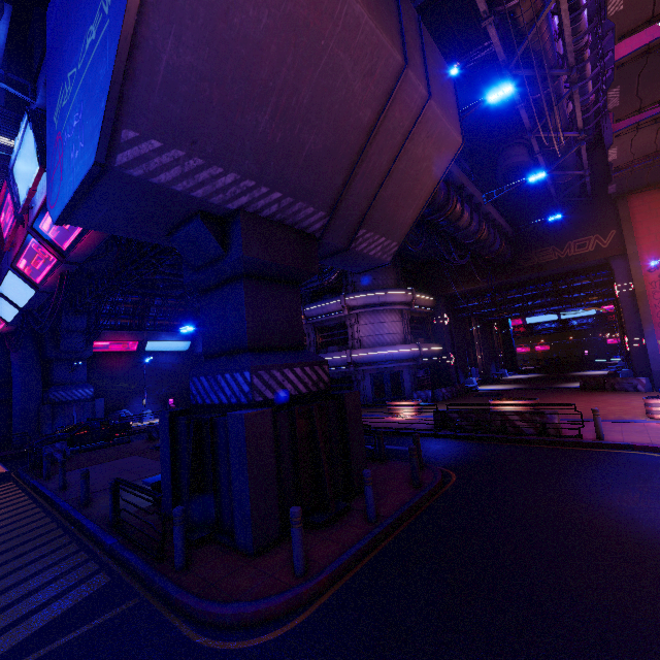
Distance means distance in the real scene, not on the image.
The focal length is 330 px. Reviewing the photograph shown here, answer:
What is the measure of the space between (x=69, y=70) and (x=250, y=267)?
17.9 feet

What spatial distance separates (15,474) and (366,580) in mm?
19030

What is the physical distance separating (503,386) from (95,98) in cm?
3477

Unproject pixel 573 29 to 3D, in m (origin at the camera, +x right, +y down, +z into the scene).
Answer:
(11.12, -13.71, 15.05)

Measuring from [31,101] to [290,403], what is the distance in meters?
12.1

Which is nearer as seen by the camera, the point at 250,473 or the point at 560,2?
the point at 250,473

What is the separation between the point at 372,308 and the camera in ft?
87.6

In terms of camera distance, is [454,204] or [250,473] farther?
[454,204]

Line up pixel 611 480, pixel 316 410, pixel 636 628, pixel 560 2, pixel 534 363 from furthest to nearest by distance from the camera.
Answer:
1. pixel 534 363
2. pixel 560 2
3. pixel 611 480
4. pixel 316 410
5. pixel 636 628

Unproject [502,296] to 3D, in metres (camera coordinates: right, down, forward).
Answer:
(16.11, -3.13, 30.78)

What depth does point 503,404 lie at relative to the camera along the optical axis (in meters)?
13.5

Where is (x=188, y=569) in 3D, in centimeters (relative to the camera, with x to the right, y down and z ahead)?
(-262, 444, 611)

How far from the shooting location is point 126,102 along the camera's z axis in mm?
5543

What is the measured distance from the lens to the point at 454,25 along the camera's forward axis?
15797 millimetres

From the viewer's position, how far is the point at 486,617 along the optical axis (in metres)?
4.58

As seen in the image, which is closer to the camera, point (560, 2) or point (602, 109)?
point (560, 2)

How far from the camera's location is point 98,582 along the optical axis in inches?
249

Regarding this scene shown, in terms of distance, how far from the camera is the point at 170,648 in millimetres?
4582

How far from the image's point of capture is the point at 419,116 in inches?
379

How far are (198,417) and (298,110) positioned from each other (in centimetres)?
742

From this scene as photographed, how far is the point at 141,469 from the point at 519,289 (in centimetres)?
3177

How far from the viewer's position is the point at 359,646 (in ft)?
14.1

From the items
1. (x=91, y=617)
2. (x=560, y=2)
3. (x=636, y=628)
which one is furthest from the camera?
(x=560, y=2)
